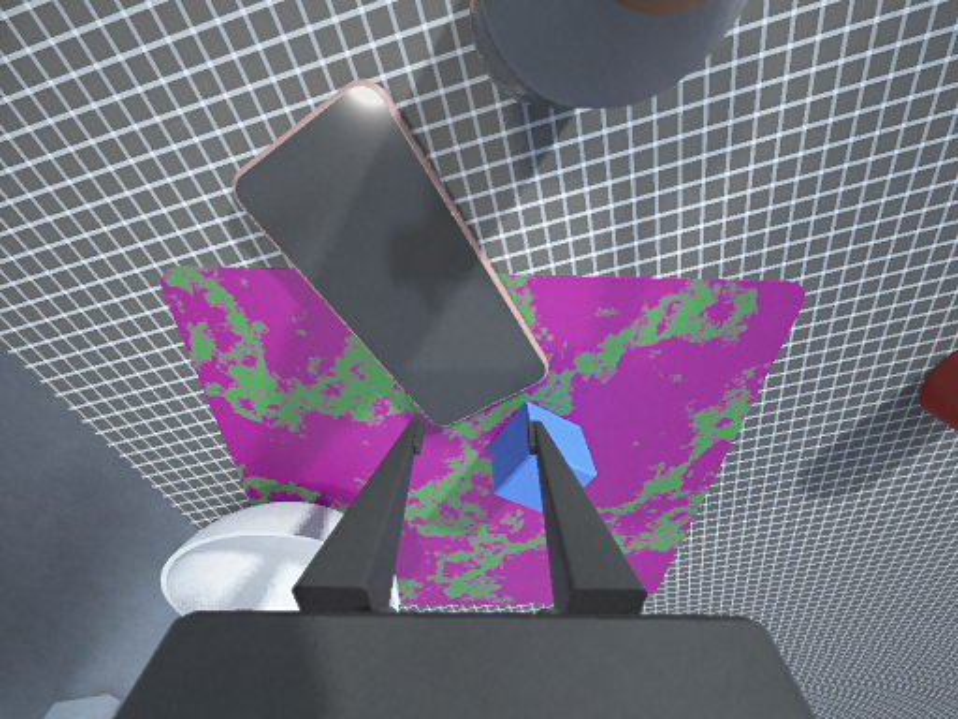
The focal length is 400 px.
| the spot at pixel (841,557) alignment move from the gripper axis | 0.296 m right and 0.204 m down |
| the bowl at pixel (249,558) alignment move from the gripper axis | 0.164 m left and 0.168 m down |
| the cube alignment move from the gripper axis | 0.022 m right and 0.049 m down |
